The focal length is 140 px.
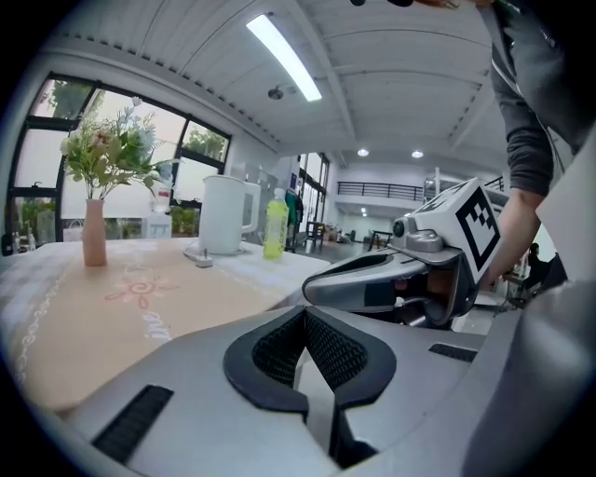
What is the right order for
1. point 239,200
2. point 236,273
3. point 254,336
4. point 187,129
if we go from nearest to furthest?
point 254,336 < point 236,273 < point 239,200 < point 187,129

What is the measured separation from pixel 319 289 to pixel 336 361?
5.3 centimetres

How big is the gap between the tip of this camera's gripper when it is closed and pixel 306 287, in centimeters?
1.3

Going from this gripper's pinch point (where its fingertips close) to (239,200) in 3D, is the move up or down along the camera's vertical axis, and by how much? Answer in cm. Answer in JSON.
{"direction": "up", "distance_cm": 17.5}

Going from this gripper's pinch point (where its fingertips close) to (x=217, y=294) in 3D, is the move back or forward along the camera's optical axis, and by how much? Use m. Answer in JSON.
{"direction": "forward", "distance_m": 0.074}

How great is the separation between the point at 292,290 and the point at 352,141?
311.2 centimetres

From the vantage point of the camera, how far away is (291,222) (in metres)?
3.542

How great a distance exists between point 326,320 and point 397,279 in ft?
0.188

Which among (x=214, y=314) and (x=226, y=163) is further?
(x=226, y=163)

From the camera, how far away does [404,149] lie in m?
1.983

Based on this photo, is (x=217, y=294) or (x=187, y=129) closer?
(x=217, y=294)

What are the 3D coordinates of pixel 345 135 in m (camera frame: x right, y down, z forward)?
(0.892, -2.060, 2.414)

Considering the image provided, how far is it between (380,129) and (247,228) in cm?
294.0

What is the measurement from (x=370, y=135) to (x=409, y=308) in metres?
3.195

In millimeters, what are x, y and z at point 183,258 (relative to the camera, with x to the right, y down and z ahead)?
(-291, 52, 288)

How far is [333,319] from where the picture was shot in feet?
0.273

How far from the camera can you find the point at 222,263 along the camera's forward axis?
1.042 feet

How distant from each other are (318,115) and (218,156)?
1975 millimetres

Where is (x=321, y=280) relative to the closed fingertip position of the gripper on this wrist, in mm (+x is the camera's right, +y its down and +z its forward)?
(9, -18, 3)

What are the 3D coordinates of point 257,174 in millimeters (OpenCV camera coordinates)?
(-788, -1127, 2340)

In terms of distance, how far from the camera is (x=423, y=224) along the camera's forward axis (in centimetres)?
11.7

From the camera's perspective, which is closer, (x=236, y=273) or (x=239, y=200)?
(x=236, y=273)

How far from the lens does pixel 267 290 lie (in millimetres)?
230

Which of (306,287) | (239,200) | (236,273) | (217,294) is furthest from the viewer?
(239,200)

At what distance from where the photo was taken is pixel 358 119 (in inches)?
75.23

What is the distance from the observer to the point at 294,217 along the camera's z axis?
3.618 m

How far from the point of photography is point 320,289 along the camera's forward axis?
107 millimetres
